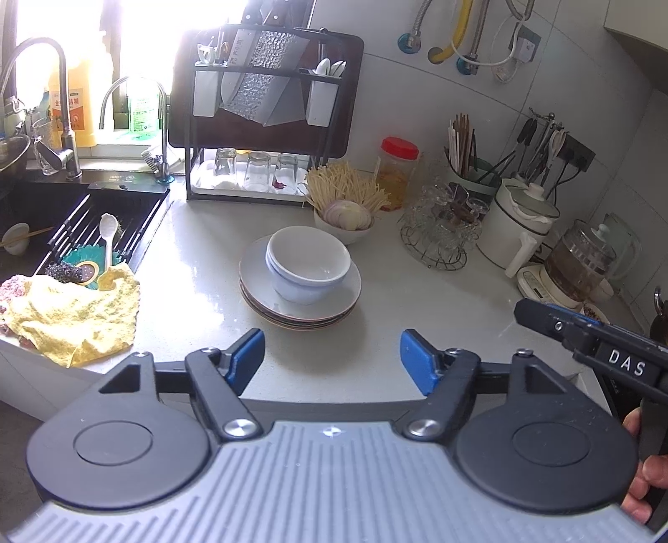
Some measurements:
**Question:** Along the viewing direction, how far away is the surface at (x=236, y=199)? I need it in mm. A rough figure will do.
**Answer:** 649 millimetres

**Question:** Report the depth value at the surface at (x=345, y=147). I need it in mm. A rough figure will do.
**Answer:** 693 millimetres

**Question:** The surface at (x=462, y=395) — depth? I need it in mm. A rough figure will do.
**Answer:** 69 millimetres

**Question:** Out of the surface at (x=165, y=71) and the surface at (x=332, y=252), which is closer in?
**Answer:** The surface at (x=332, y=252)

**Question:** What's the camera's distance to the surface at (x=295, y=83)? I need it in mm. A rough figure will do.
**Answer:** 515 millimetres

